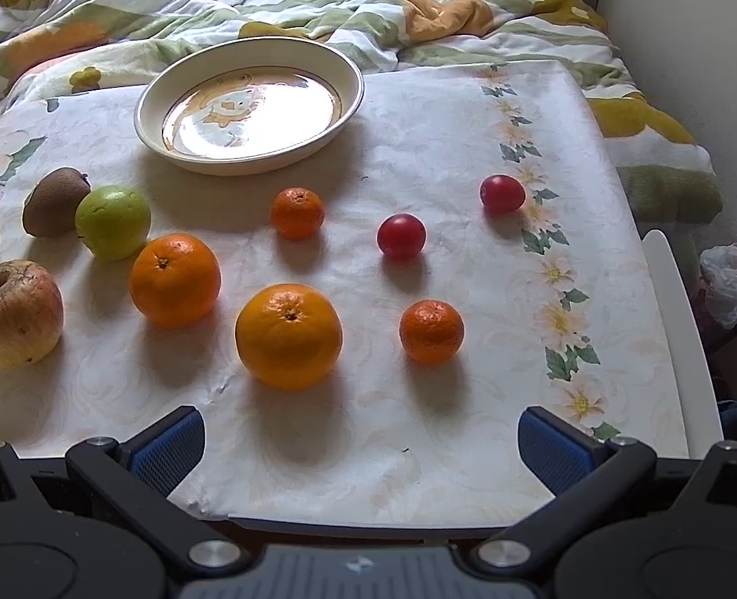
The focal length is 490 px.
The spot at (584, 518) and the spot at (375, 385): which is further from the camera? spot at (375, 385)
Does the spot at (267, 194) appear deeper in the image than the spot at (106, 460)? Answer yes or no. Yes
Quick one: the spot at (455, 389) or the spot at (373, 277), which is farther out from the camera? spot at (373, 277)
What's the camera's distance to the spot at (685, 323) (m)? A rough figure will do. Digits only. 0.27
